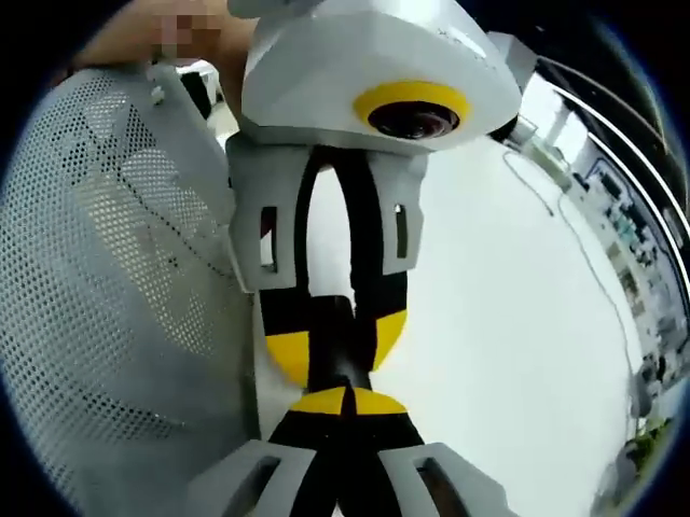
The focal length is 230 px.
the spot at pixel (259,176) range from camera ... 7.6 centimeters
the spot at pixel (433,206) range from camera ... 26.7 centimeters
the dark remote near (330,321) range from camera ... 14.3 centimeters
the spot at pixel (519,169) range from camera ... 52.0 centimeters
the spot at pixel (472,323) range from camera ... 18.0 centimeters
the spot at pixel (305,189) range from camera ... 9.1 centimeters
